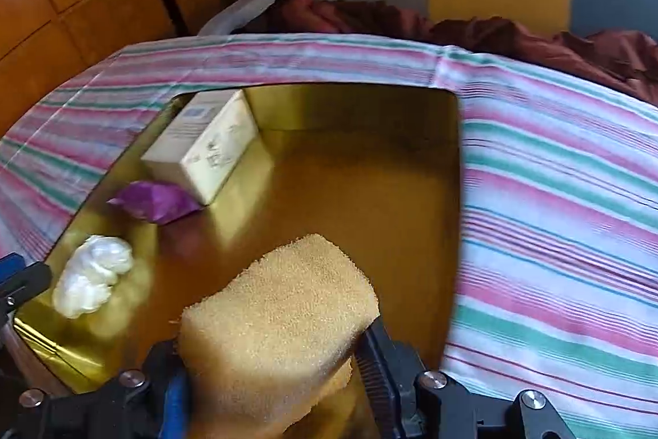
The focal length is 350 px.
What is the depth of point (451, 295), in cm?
19.2
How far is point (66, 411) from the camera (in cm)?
6.5
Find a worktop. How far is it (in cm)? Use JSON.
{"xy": [567, 219], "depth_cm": 19.8}
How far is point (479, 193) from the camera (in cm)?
23.2
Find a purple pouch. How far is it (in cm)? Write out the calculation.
Location: (156, 203)
Endpoints: (150, 223), (161, 181)
Apparent size = √((161 - 150)² + (223 - 181)²) = 43 px
Actual size ≈ 3.4 cm
Distance from the camera = focal length × actual size / apparent size = 350 × 3.4 / 43 = 27.7 cm
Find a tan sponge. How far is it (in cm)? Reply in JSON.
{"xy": [282, 333], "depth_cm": 9.5}
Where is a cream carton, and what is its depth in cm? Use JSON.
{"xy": [202, 150], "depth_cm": 27.5}
